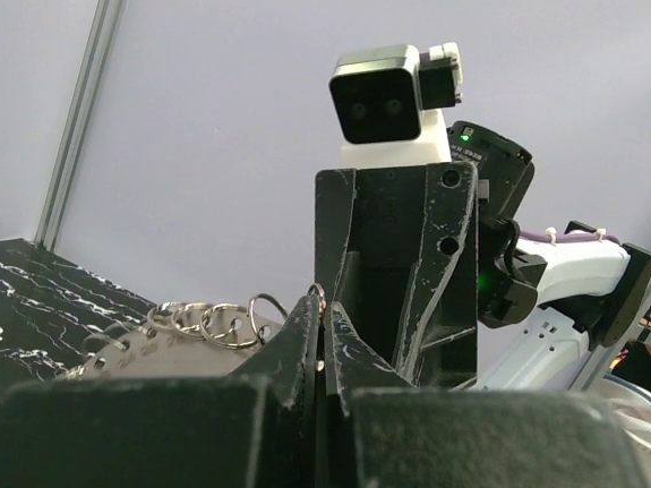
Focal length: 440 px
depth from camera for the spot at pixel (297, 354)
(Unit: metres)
0.092 m
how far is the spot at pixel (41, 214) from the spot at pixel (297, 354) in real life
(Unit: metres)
0.953 m
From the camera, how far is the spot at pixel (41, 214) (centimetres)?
86.5 cm
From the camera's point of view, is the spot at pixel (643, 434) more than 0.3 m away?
yes
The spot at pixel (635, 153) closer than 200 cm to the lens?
yes
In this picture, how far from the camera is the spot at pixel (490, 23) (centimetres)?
70.2 cm
